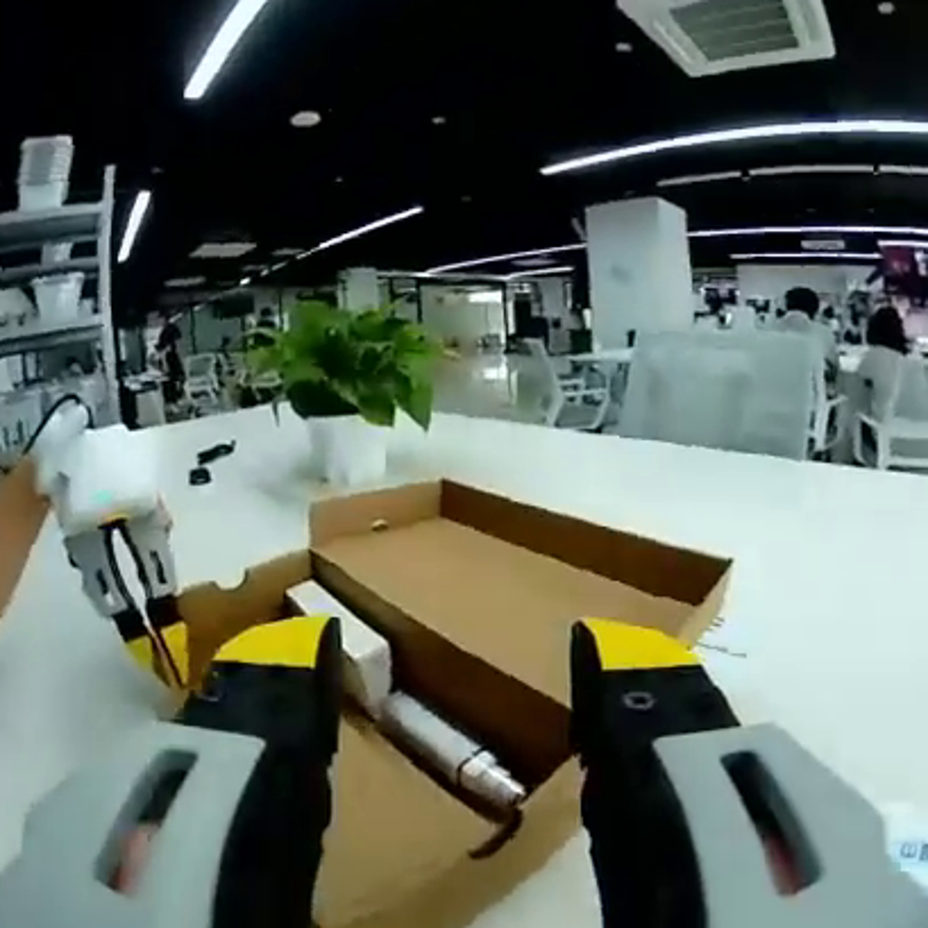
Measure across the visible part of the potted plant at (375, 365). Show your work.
True size ≈ 25.5 cm
Edge pixels: (300, 415), (423, 334)
Size in pixels = sqrt((423 - 300)^2 + (415 - 334)^2) = 147 px
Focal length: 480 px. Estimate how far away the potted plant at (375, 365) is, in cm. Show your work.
Depth = focal length * true size / size in pixels = 480 * 25.5 / 147 = 83.3 cm
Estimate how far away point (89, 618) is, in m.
0.39
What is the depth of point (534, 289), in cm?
522.0
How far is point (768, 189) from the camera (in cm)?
382.4
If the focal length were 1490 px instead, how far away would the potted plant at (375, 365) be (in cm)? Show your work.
Depth = focal length * true size / size in pixels = 1490 * 25.5 / 147 = 258.5 cm
